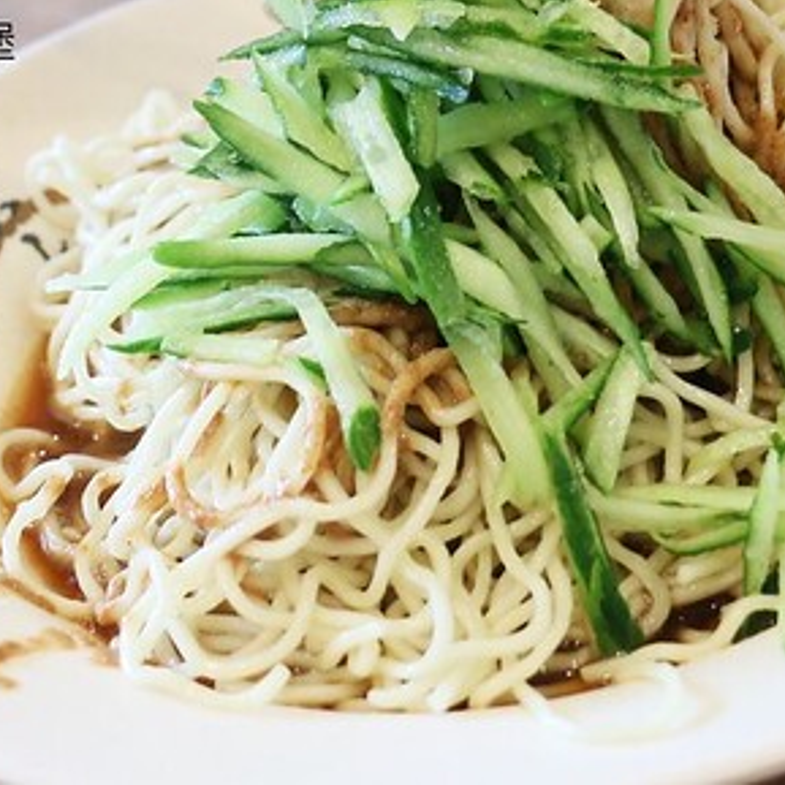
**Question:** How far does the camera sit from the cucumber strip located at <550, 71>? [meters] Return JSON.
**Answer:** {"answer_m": 0.479}

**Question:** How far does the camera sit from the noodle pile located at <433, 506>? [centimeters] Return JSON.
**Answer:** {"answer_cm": 48.0}

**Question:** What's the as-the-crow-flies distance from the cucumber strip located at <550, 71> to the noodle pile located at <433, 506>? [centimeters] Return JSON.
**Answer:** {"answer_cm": 6.9}

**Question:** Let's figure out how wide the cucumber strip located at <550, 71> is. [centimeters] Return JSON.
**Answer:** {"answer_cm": 0.6}

